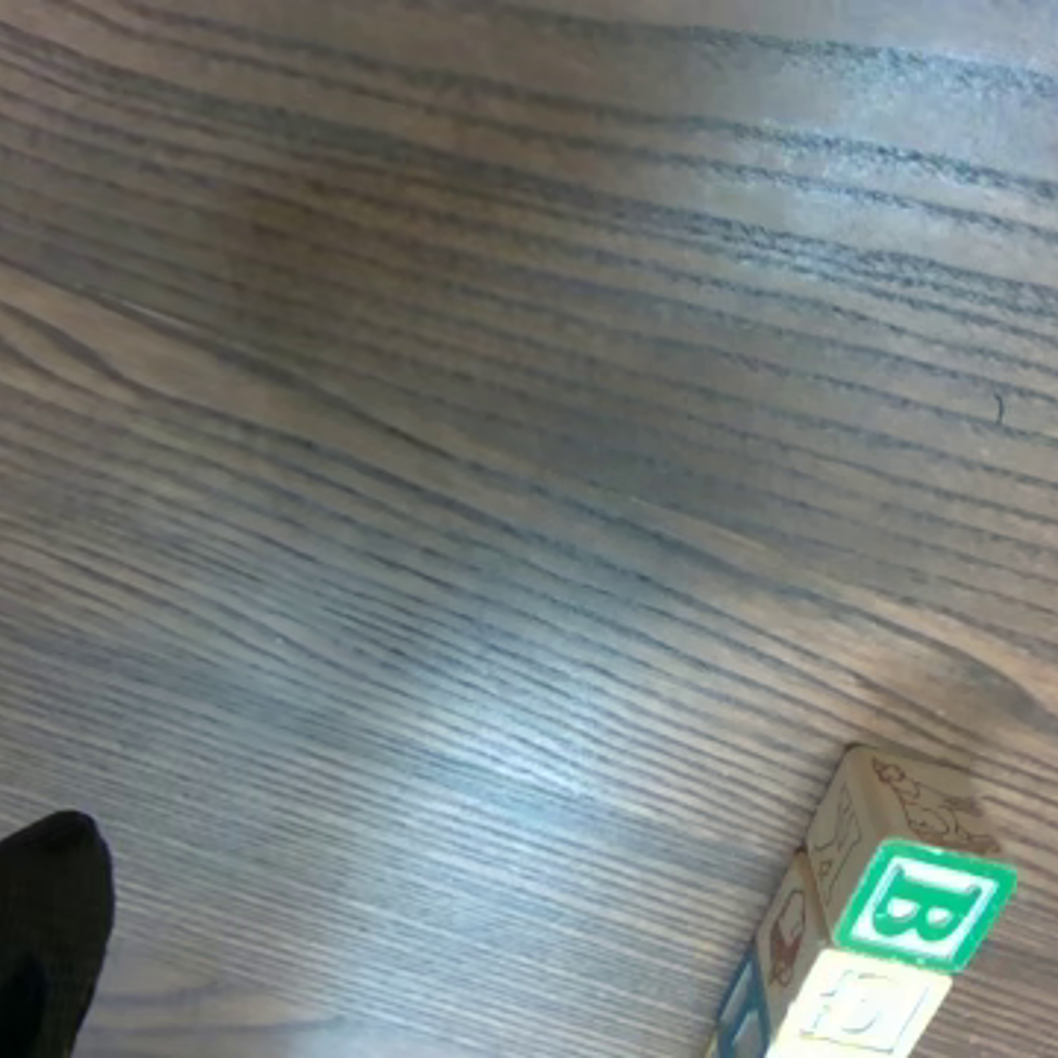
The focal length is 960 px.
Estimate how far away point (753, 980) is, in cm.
22.8
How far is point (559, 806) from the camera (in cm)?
21.9
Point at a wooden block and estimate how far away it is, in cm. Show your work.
Location: (909, 886)
Endpoints: (810, 836), (1012, 888)
Span in the image = √((1012 - 810)² + (888 - 836)²) = 209 px
Physical span ≈ 4.2 cm
Depth = focal length × physical span / span in the image = 960 × 4.2 / 209 = 19.3 cm
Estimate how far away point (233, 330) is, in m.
0.18
